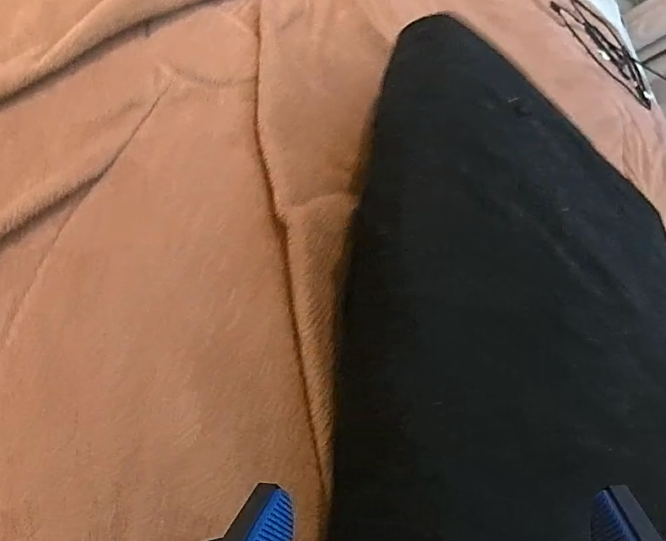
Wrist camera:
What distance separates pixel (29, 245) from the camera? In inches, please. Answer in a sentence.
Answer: From the lens, pixel (29, 245) is about 4.8 in away.
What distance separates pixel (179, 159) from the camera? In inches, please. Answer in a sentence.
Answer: From the lens, pixel (179, 159) is about 6.6 in away.
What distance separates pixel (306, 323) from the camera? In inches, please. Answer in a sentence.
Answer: From the lens, pixel (306, 323) is about 6.5 in away.
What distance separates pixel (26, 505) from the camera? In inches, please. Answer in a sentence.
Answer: From the lens, pixel (26, 505) is about 3.7 in away.
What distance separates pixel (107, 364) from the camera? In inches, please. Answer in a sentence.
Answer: From the lens, pixel (107, 364) is about 4.9 in away.
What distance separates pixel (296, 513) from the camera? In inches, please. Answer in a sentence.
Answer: From the lens, pixel (296, 513) is about 5.3 in away.
